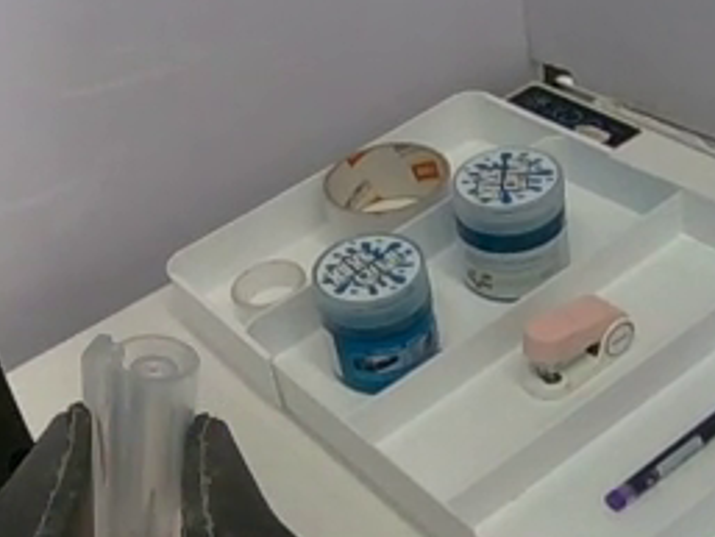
The camera depth at the surface at (560, 418) is twenty-two inches.
Between the surface at (421, 410) and the surface at (271, 524), the distance is twenty inches.
Seen from the camera, the surface at (396, 93) lies at a depth of thirty-four inches.
Between the surface at (421, 410) and the surface at (26, 290), the one more in the foreground is the surface at (421, 410).
Looking through the camera, the surface at (162, 268) is about thirty-two inches away.
In camera coordinates, the surface at (271, 524) has a depth of four inches.
